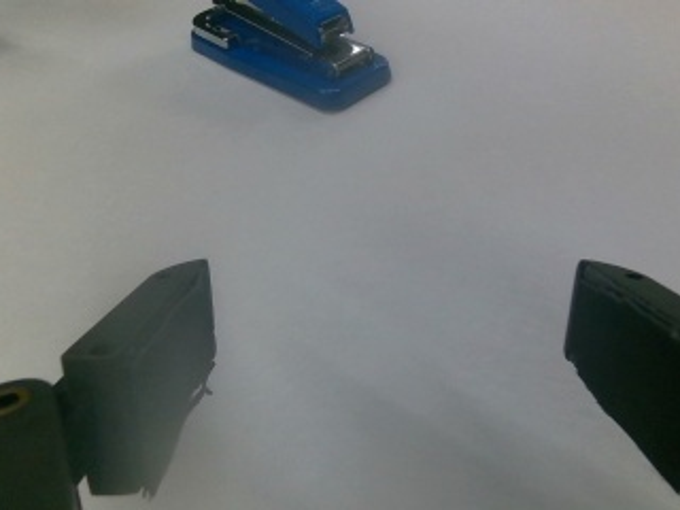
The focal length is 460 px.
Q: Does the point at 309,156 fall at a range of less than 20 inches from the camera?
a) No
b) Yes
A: b
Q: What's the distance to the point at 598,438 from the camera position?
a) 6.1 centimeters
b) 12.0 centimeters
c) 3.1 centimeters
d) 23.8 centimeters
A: b
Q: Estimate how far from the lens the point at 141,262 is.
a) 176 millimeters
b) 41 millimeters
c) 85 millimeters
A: a
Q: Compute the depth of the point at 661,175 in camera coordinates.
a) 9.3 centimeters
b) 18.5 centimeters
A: b
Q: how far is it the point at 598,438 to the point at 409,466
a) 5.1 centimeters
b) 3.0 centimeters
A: a
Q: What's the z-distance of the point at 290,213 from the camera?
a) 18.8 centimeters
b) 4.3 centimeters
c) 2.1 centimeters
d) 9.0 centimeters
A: a
